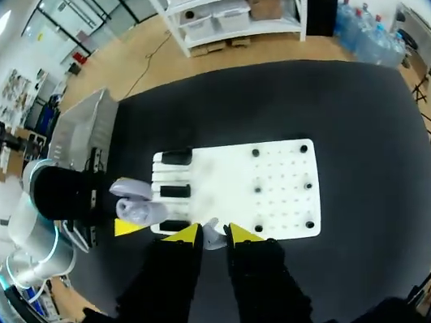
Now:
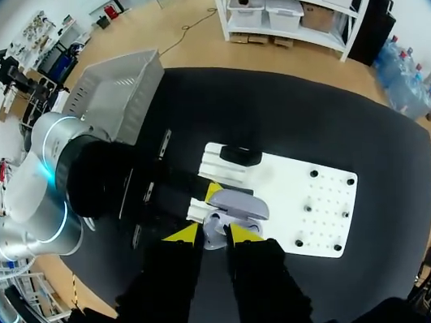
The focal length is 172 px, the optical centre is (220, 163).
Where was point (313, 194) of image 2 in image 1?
[262, 173]
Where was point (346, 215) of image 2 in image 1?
[309, 186]
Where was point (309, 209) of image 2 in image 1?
[261, 190]
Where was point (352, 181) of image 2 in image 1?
[305, 147]
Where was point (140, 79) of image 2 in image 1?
[95, 116]
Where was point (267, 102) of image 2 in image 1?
[201, 101]
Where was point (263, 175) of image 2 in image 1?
[205, 169]
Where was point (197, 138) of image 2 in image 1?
[148, 152]
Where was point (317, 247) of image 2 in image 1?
[284, 229]
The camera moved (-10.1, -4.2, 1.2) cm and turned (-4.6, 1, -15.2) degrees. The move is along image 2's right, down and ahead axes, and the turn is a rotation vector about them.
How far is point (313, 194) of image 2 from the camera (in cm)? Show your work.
Match in image 1: (262, 173)
Lens distortion: too large to triangulate
Estimated depth ≈ 25.9 cm
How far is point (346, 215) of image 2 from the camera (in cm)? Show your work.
Match in image 1: (309, 186)
Lens distortion: too large to triangulate
Estimated depth ≈ 23.3 cm
